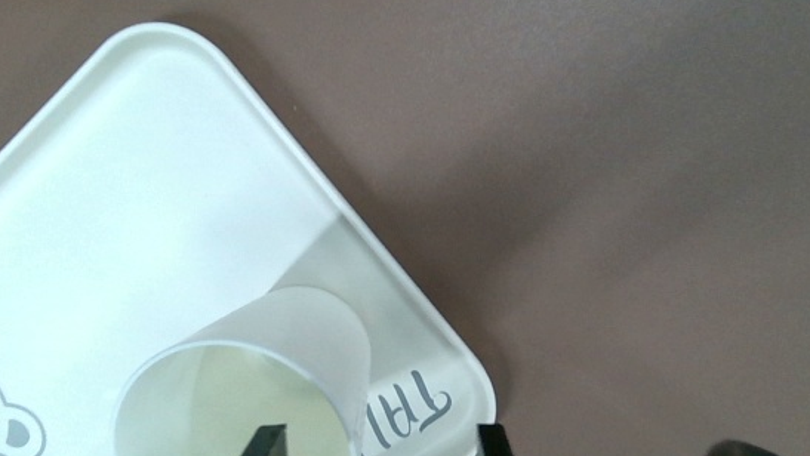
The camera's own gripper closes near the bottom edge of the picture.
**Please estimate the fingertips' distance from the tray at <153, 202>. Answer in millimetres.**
146 mm

